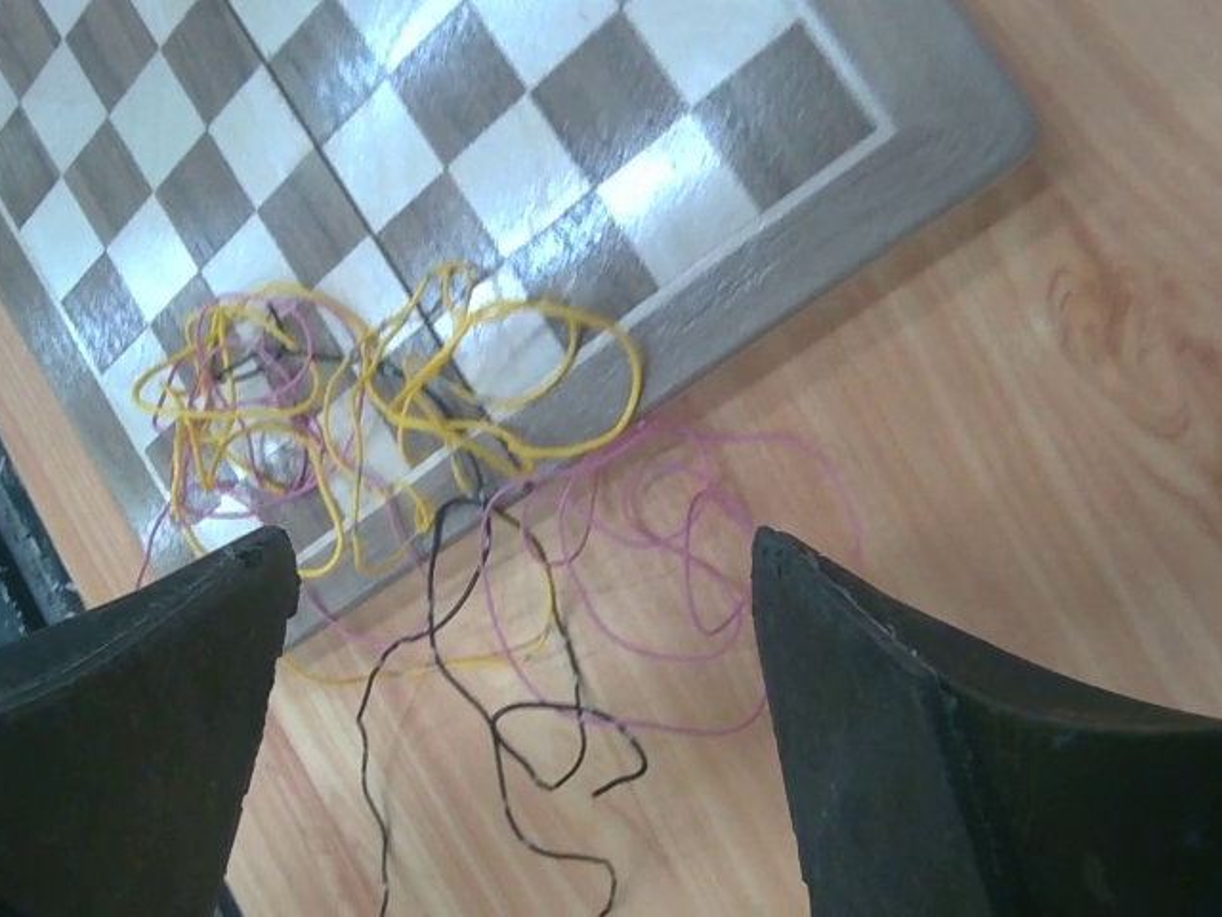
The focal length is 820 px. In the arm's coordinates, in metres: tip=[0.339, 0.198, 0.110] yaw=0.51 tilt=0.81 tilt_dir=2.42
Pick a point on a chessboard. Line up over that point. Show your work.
Chessboard: at (663, 153)
Going straight down, the gripper lands at: (639, 476)
Error right in the picture ≈ 0.012 m
Error up in the picture ≈ 0.084 m
Picture right, in the arm's axes = (cos(yaw), sin(yaw)) = (cos(0.51), sin(0.51)) = (0.873, 0.488)
Picture up, in the arm's axes = (-sin(yaw), cos(yaw)) = (-0.488, 0.873)
Move = error right · picture right + error up · picture up = 0.012 · (0.873, 0.488) + 0.084 · (-0.488, 0.873) = (-0.031, 0.079) m
Goal = tip + move = (0.339, 0.198) + (-0.031, 0.079) = (0.308, 0.277) m
Distance to move = √((-0.031)² + 0.079²) = 0.085 m
Lined up already (within 0.02 m)? 0.085 ≥ 0.02, so no
